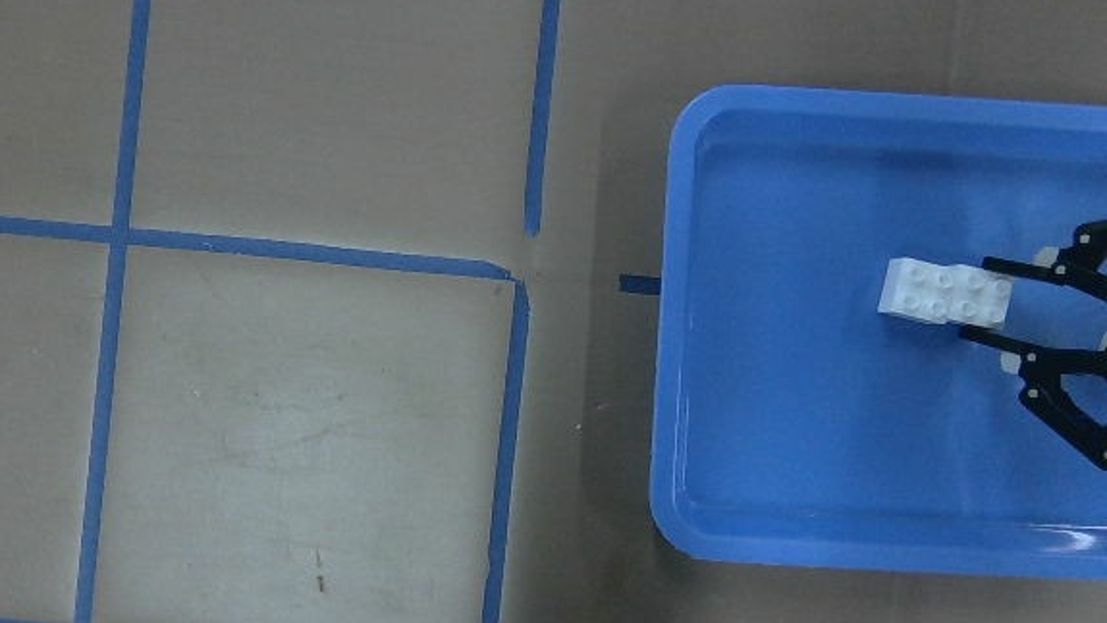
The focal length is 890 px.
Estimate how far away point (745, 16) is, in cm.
52.5
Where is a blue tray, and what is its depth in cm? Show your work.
Position in the image: (830, 433)
Edge pixels: (876, 568), (901, 94)
Size in pixels = √((901 - 876)² + (568 - 94)²) = 475 px
True size ≈ 26.2 cm
Distance = focal length · true size / size in pixels = 890 · 26.2 / 475 = 49.1 cm
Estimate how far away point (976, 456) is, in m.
0.525
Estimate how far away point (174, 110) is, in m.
0.524
